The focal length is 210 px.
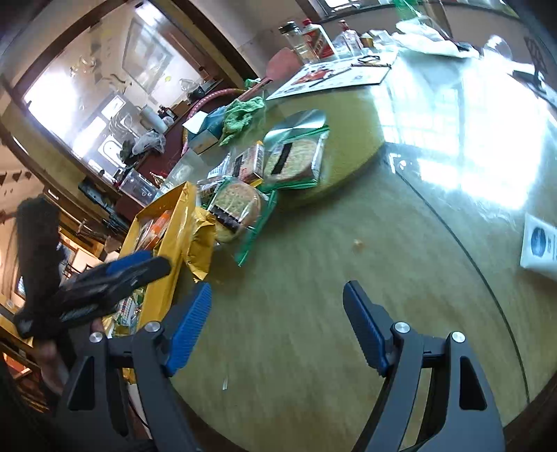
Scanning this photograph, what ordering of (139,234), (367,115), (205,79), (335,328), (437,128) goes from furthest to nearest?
1. (205,79)
2. (139,234)
3. (367,115)
4. (437,128)
5. (335,328)

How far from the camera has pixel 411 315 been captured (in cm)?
13.4

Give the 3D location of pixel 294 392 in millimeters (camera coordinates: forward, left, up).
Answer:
(147, -16, -144)

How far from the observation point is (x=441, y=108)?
0.196 m

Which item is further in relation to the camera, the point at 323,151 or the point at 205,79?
the point at 205,79

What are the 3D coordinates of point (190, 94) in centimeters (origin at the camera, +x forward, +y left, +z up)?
(126.7, 63.7, 100.2)

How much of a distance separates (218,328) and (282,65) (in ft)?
2.601

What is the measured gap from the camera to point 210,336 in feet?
0.754

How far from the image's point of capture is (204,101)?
1.278 metres

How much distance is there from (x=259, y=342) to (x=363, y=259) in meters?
0.130

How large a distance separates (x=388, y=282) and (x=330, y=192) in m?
0.128

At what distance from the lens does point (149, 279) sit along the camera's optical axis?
13.9 centimetres

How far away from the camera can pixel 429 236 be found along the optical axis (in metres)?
0.155

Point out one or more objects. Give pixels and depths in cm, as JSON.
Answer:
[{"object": "packet", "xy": [202, 243], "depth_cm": 22.6}]

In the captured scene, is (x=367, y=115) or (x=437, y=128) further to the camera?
(x=367, y=115)

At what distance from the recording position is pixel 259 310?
0.215 metres

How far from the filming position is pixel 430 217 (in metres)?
0.162

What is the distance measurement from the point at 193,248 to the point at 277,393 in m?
0.174
